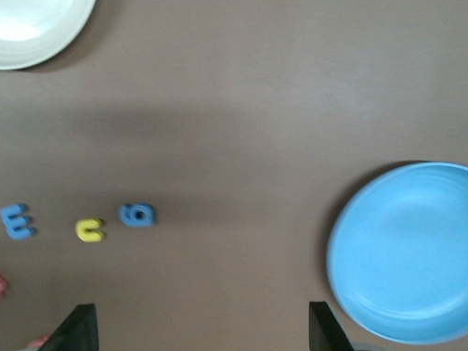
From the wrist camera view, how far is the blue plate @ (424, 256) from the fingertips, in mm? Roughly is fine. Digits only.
313
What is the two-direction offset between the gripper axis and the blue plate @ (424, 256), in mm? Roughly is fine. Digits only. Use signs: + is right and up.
[224, -51]
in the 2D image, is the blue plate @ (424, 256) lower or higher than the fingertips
higher
